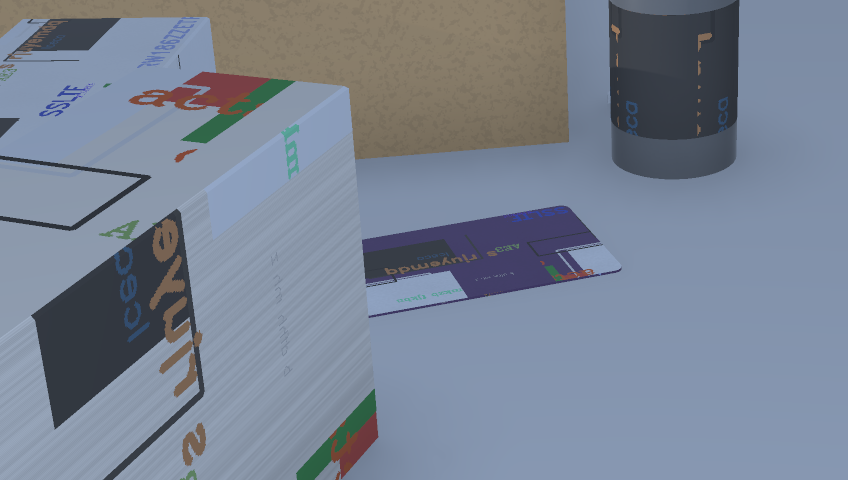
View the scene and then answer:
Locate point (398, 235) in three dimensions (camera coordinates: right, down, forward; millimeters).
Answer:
(-9, -2, 567)

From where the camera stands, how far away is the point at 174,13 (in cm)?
60.4

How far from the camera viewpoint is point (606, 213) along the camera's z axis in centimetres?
57.4

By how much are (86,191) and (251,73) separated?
260 millimetres

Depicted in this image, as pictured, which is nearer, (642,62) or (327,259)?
(327,259)

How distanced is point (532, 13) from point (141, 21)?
0.478 feet

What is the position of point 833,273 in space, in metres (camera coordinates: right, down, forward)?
(0.126, 0.010, 0.524)

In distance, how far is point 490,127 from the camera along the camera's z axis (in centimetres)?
63.0

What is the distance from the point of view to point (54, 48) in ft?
1.731

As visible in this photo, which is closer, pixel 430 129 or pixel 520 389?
pixel 520 389

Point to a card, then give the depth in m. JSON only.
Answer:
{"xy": [480, 259], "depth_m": 0.546}

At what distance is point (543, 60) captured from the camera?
0.620 m

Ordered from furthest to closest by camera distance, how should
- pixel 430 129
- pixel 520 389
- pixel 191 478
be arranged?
pixel 430 129 → pixel 520 389 → pixel 191 478

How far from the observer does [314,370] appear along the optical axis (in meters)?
0.413

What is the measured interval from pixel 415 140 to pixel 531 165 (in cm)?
4.5

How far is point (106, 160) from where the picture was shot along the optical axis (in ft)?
1.233

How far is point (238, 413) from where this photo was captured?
0.382 m

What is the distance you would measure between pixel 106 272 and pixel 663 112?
0.300m
